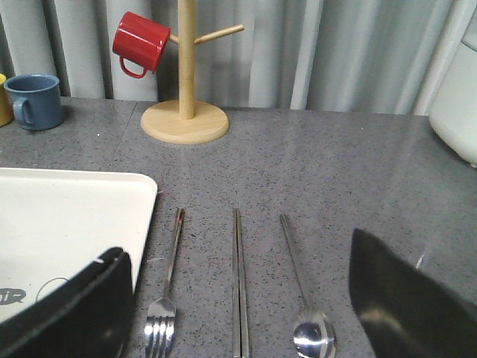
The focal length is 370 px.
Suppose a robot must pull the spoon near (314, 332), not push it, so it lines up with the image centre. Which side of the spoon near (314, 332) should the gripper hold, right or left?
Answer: Left.
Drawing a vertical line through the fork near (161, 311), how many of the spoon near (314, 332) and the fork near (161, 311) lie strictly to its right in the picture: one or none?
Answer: One.
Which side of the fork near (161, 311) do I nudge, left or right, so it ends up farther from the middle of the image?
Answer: Right.
